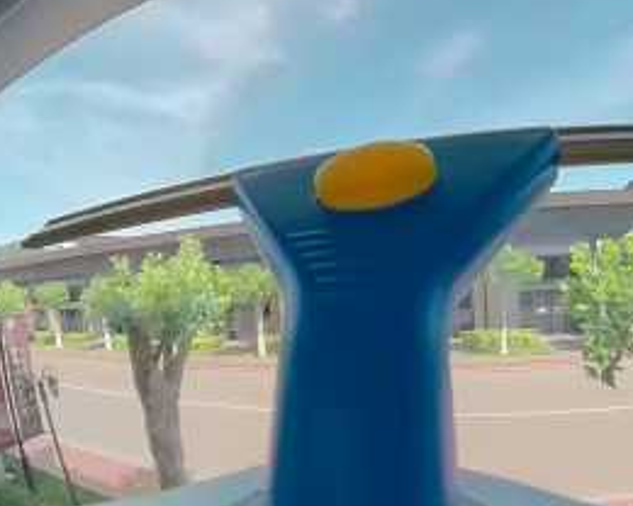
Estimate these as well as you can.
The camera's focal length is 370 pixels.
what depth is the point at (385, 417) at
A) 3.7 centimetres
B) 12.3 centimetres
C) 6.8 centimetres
C
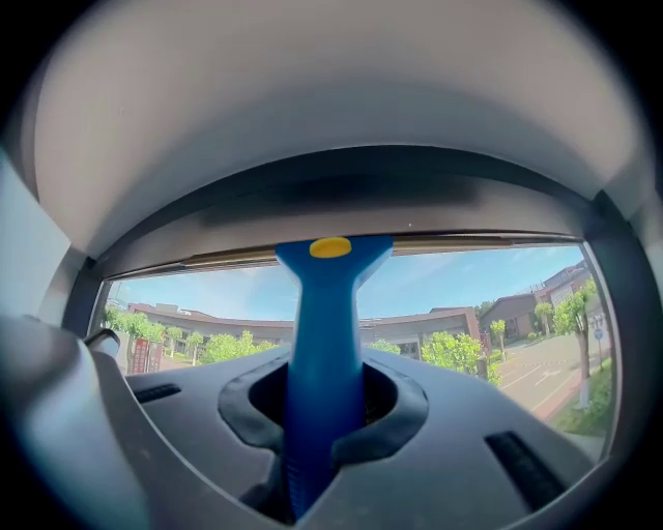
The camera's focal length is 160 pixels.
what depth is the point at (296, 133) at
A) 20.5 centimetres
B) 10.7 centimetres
B
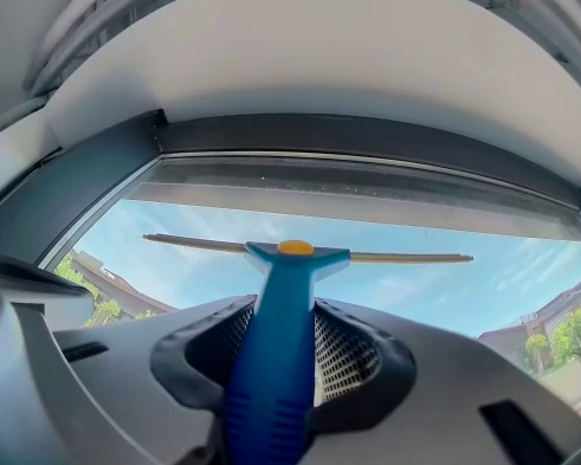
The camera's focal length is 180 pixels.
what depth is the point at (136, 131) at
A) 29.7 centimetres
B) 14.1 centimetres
A
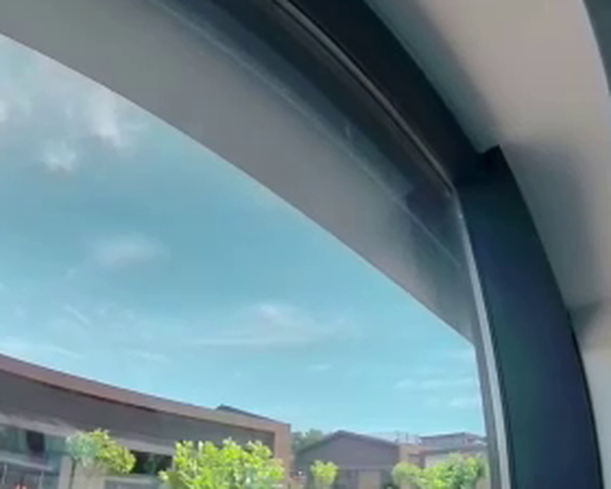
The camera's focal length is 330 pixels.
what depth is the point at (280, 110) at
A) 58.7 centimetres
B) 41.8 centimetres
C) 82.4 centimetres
A
